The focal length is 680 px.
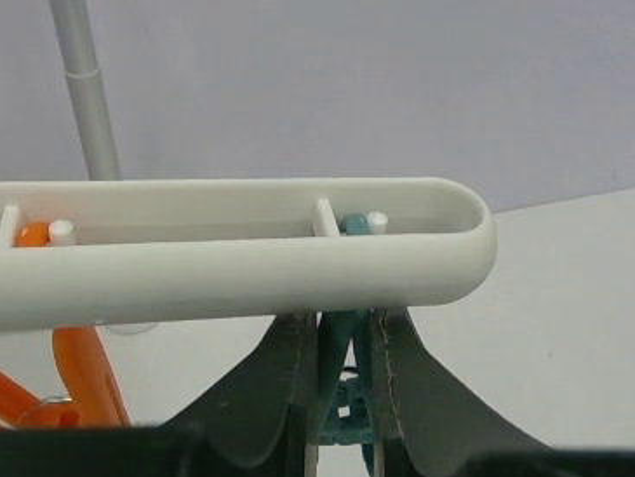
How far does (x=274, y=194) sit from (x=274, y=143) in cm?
50.9

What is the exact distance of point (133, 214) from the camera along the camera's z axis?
11.3cm

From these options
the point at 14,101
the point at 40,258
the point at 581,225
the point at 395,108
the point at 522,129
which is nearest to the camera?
the point at 40,258

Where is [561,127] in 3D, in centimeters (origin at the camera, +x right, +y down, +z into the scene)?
(26.1, -11.8, 71.6)

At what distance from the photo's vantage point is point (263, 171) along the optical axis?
635 mm

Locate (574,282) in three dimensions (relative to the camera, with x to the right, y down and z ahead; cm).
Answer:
(26.3, 4.5, 68.5)

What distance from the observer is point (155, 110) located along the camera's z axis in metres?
0.561

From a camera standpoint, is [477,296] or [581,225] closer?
[477,296]

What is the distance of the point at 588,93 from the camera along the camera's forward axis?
696 millimetres

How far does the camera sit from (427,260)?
106mm

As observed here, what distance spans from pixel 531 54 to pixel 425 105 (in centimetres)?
11.5

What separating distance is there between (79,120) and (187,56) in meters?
0.104

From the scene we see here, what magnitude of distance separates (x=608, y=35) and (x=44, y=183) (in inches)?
26.26

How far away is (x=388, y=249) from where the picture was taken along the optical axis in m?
0.106

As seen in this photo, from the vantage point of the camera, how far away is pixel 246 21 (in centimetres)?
53.5

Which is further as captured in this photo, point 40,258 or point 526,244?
point 526,244

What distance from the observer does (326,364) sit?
4.81 inches
